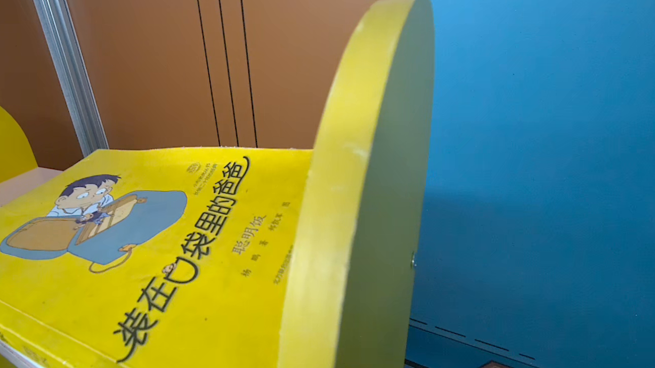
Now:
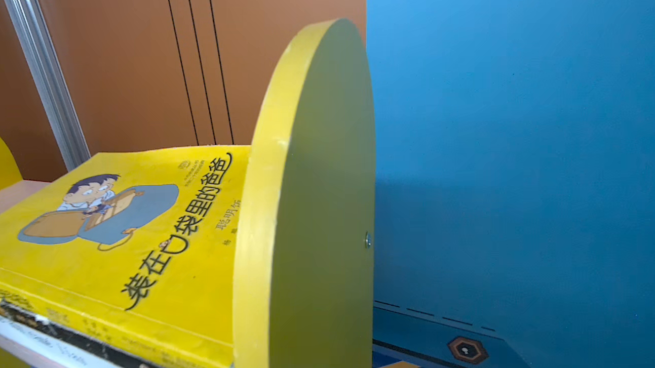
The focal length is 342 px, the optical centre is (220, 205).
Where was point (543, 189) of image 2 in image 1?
[606, 209]
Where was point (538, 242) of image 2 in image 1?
[595, 267]
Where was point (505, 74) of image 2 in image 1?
[573, 77]
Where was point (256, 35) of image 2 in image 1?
[287, 26]
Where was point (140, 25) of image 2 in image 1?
[164, 12]
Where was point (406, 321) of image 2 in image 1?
[433, 340]
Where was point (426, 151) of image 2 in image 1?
[471, 159]
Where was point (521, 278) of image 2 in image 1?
[570, 305]
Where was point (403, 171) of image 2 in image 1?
[442, 180]
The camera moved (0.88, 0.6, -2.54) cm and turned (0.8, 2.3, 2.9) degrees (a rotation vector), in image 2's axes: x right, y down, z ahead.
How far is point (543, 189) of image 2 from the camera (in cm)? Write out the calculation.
Match in image 1: (606, 209)
Lens distortion: small
With the camera's turn undone = (606, 209) rotated by (-0.8, -2.3, -2.9) degrees = (576, 195)
Shift in x = 576 - 543 = 33 px
Pixels from centre = 576 - 220 = 356 px
Depth = (focal length * move right - pixels from centre * move ahead) / shift = (342 * 0.88 - 356 * (-2.54)) / 33 = (300.96 - (-904.24)) / 33 = 1205.2 / 33 = 36.5 cm
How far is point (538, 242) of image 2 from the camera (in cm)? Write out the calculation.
Match in image 1: (595, 267)
Lens distortion: small
With the camera's turn undone = (595, 267) rotated by (-0.8, -2.3, -2.9) degrees = (569, 251)
Shift in x = 569 - 538 = 31 px
Pixels from centre = 569 - 220 = 349 px
Depth = (focal length * move right - pixels from centre * move ahead) / shift = (342 * 0.88 - 349 * (-2.54)) / 31 = (300.96 - (-886.46)) / 31 = 1187.42 / 31 = 38.3 cm
